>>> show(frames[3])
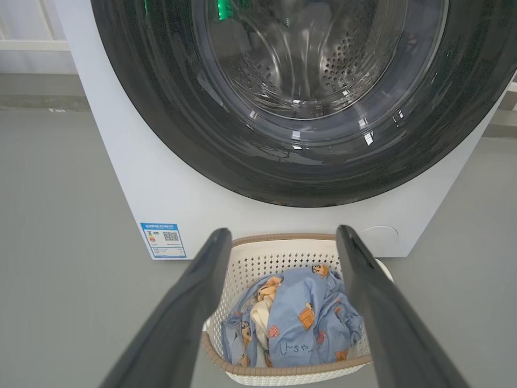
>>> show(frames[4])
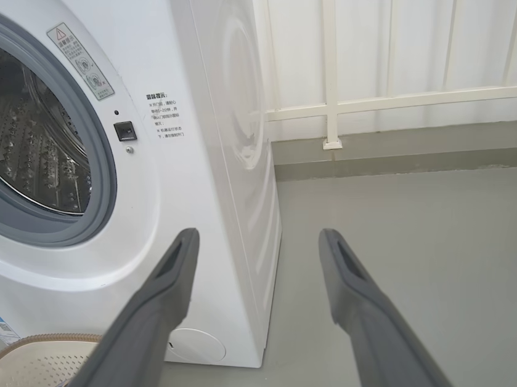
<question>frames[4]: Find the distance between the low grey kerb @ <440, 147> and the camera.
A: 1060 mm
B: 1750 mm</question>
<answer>A</answer>
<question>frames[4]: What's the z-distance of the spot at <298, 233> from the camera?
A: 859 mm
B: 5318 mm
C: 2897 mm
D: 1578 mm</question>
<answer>A</answer>
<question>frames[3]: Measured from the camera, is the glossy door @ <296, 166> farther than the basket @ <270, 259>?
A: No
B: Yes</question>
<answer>A</answer>
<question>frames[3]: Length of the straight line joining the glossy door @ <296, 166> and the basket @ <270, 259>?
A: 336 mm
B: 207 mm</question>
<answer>B</answer>
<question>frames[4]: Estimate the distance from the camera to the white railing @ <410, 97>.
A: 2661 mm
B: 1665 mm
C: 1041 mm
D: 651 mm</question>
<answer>C</answer>
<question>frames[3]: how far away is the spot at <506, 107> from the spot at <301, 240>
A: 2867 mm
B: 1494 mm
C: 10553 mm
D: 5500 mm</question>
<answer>B</answer>
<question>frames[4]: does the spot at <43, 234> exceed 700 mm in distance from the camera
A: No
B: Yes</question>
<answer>A</answer>
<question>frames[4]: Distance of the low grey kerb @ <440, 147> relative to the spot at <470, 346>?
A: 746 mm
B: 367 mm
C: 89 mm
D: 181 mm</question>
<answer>A</answer>
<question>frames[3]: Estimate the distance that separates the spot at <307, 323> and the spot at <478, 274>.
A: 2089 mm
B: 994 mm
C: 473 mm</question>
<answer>C</answer>
